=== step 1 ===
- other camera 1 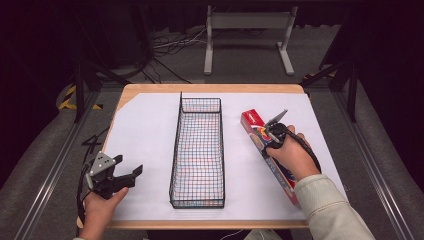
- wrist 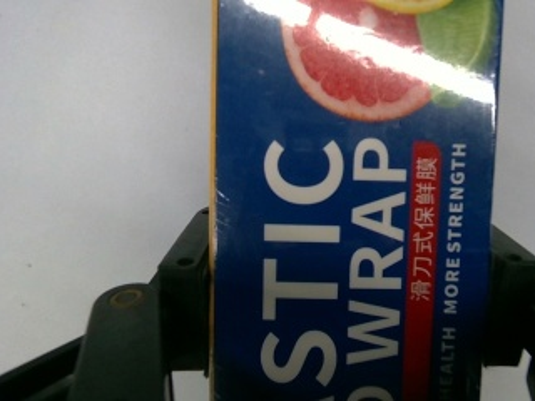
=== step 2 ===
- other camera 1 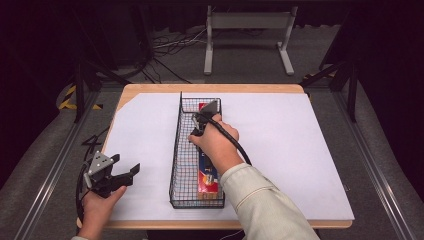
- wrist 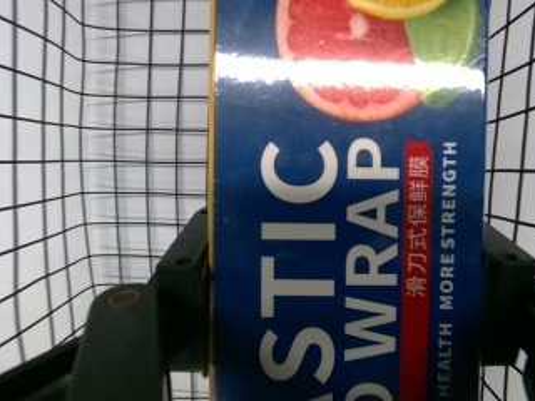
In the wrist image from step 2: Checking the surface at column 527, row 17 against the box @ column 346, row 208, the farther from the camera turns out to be the surface at column 527, row 17.
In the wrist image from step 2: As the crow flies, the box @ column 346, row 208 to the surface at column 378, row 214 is 0.2 inches.
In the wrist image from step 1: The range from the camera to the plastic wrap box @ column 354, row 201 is 2.3 inches.
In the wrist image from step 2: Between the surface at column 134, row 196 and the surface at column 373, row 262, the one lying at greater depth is the surface at column 134, row 196.
